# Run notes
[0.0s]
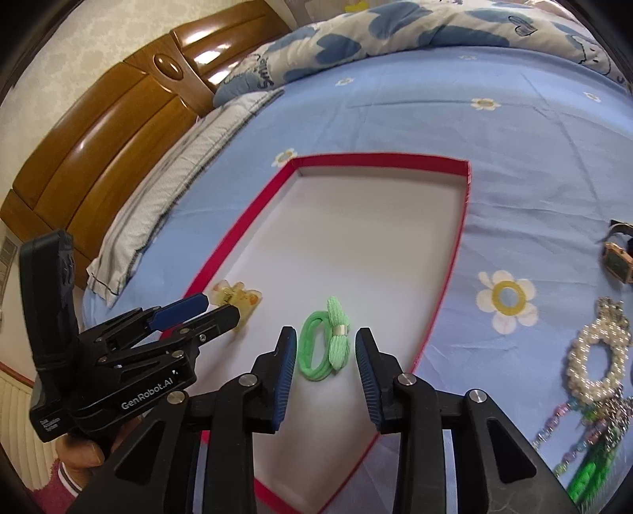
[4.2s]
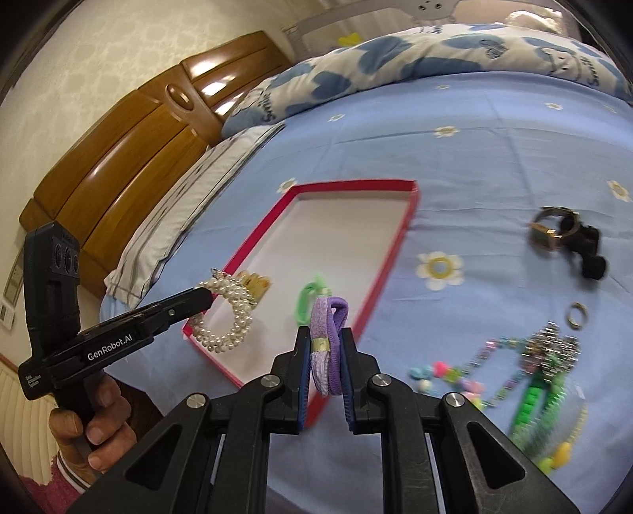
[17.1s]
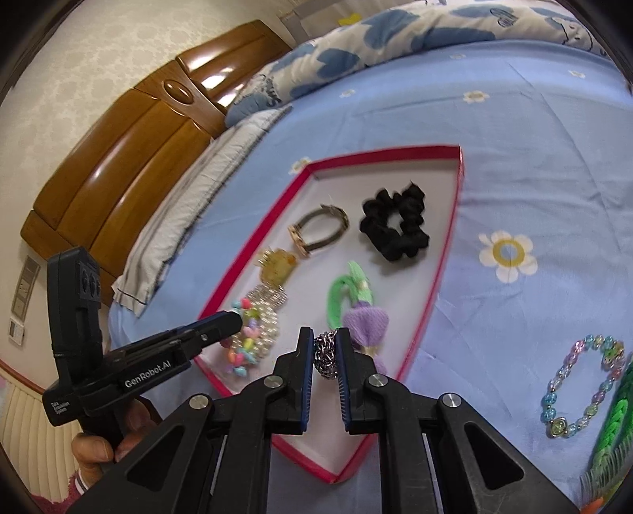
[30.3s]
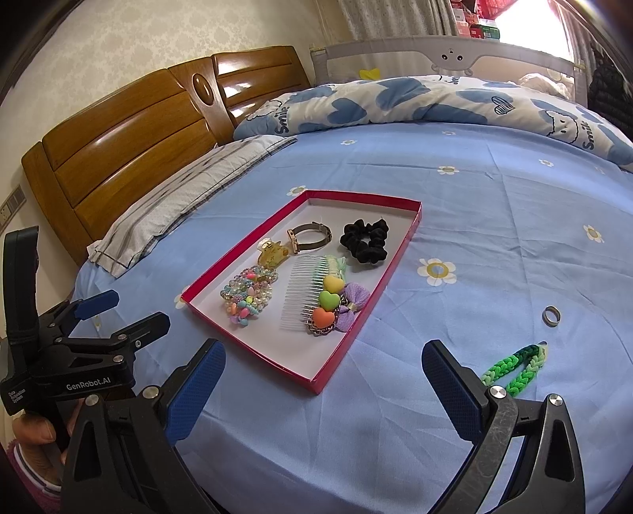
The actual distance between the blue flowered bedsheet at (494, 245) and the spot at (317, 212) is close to 28.2 cm.
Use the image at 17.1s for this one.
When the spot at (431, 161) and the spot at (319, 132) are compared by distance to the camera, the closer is the spot at (431, 161).
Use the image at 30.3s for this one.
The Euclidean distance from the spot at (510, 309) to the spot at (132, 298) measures 55.8 cm.
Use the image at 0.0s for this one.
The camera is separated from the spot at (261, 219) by 27.1 cm.
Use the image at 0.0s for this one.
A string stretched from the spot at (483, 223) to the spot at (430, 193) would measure 5.7 cm.
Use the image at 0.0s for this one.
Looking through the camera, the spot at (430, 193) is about 19.6 cm away.
